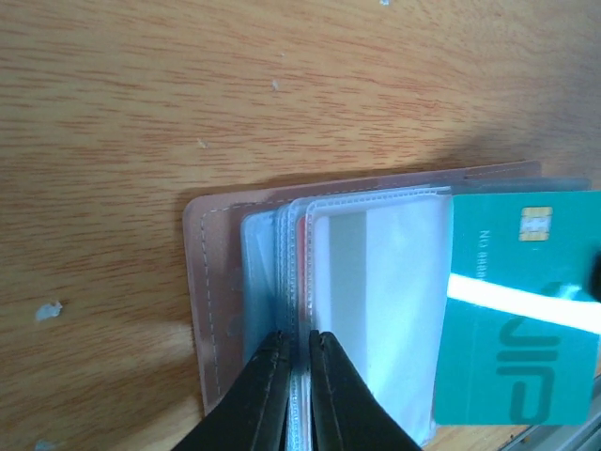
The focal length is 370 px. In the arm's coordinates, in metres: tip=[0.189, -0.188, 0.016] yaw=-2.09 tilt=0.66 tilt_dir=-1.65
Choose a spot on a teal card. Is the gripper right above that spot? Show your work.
Teal card: pixel (510, 368)
Going straight down, the gripper lands at: (300, 353)
Gap right in the image ≈ 0.076 m
Gap up in the image ≈ -0.021 m
Image right, in the arm's axes = (cos(yaw), sin(yaw)) = (cos(-2.09), sin(-2.09)) = (-0.496, -0.868)
Image up, in the arm's axes = (-sin(yaw), cos(yaw)) = (0.868, -0.496)
Move = gap right * image right + gap up * image up = 0.076 * (-0.496, -0.868) + (-0.021) * (0.868, -0.496) = (-0.056, -0.056) m
Target = tip + move = (0.189, -0.188) + (-0.056, -0.056) = (0.133, -0.244) m
Distance to move = sqrt((-0.056)^2 + (-0.056)^2) = 0.079 m
Lined up (within 0.02 m)? 0.079 >= 0.02, so no
